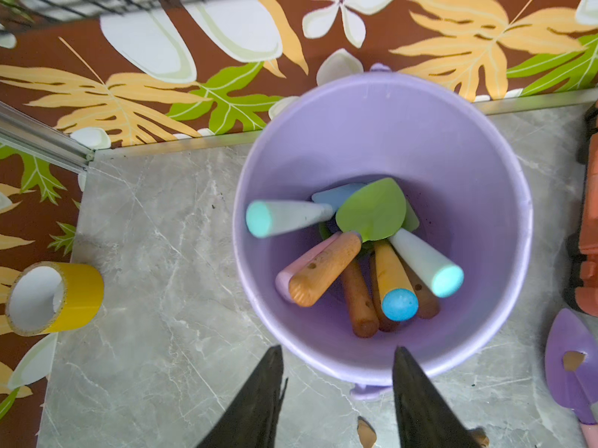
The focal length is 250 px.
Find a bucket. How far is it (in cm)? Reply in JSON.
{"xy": [367, 128], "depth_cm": 23.2}
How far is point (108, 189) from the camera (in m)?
0.41
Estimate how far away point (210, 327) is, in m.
0.35
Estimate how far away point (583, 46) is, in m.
0.32
